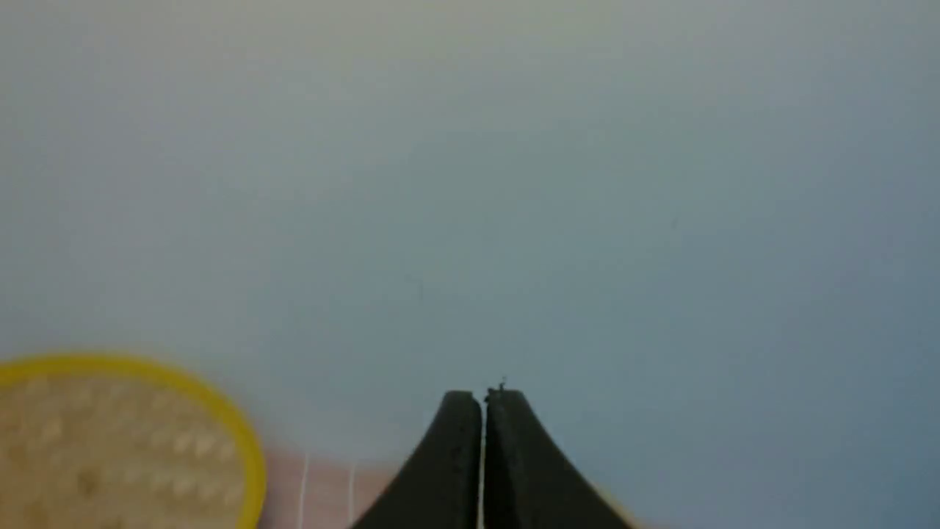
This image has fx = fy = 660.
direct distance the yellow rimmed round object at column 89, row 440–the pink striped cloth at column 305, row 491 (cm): 19
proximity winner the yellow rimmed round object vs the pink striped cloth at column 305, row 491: yellow rimmed round object
